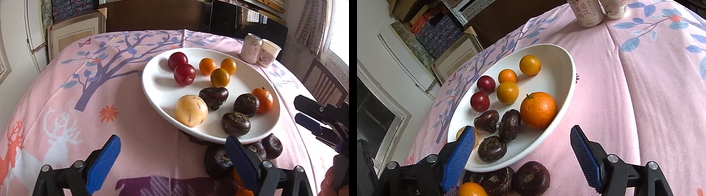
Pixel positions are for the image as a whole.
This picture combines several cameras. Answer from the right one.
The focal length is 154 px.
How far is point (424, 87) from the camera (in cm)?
131.5
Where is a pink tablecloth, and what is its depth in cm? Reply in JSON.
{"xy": [647, 92], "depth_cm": 13.1}
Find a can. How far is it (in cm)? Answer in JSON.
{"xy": [584, 6], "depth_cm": 26.1}
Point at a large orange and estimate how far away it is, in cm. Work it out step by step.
Location: (538, 110)
Endpoints: (538, 92), (538, 129)
Apparent size = 129 - 92 = 37 px
Actual size ≈ 4.2 cm
Distance = focal length × actual size / apparent size = 154 × 4.2 / 37 = 17.5 cm
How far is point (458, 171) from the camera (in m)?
0.079
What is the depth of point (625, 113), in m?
0.138
